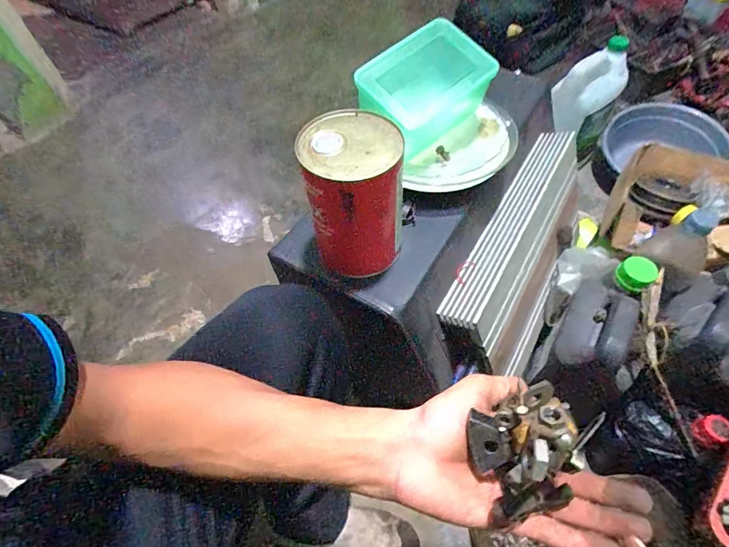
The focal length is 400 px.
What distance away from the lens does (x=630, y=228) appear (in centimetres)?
67.6

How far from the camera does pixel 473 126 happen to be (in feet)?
1.809

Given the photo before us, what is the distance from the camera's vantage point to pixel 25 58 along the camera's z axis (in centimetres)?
128.6

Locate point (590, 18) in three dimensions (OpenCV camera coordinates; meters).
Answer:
(0.775, -0.874, 1.338)

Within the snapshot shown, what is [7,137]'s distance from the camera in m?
1.319

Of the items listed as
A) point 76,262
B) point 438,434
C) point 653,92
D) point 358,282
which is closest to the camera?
point 438,434

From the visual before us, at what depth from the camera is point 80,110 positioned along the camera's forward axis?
136.7 centimetres

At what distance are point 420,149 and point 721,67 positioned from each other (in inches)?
47.49

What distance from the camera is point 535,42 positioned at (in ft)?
4.177

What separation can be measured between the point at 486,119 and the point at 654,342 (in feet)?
1.236

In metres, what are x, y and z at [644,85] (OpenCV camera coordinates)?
(0.874, -0.586, 1.205)

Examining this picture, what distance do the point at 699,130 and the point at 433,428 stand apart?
1.142 m

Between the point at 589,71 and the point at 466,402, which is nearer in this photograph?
the point at 466,402

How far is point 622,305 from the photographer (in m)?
0.494

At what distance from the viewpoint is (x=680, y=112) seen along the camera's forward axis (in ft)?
3.124

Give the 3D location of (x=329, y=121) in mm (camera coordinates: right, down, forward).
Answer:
(-33, -147, 388)

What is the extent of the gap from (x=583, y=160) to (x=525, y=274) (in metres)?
0.711

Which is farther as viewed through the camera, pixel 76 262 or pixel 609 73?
pixel 76 262

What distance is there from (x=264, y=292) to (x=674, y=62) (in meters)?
1.455

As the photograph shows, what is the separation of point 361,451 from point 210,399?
0.400 feet

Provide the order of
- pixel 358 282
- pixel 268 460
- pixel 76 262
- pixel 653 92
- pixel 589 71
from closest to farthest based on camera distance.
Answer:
pixel 268 460 → pixel 358 282 → pixel 589 71 → pixel 76 262 → pixel 653 92

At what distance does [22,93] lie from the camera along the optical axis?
51.70 inches
